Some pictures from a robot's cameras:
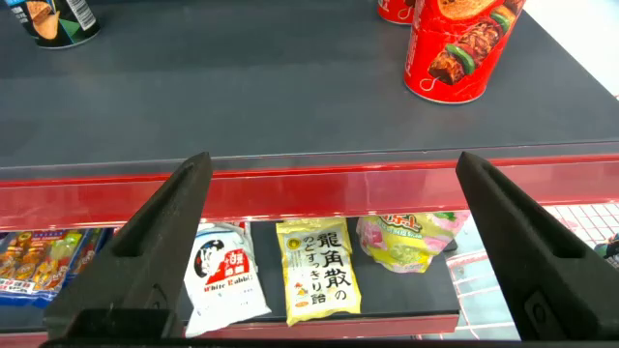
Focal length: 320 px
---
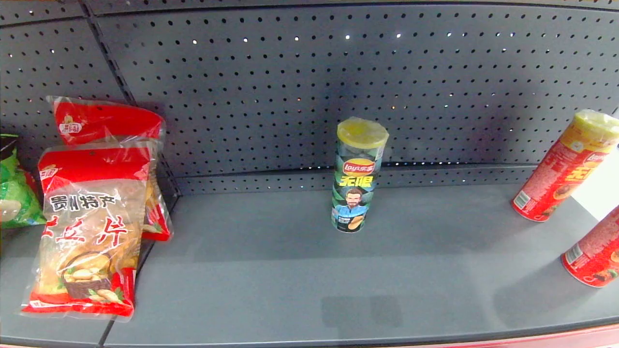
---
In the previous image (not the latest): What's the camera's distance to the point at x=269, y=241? ~59.5 cm
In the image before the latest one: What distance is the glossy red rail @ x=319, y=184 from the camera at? ~21.6 cm
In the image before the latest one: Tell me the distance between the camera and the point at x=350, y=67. ~28.1 cm
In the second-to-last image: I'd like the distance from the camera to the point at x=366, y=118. ~23.3 cm
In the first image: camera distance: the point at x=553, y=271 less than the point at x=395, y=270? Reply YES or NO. YES
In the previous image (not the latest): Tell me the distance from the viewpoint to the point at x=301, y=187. ~21.8 cm
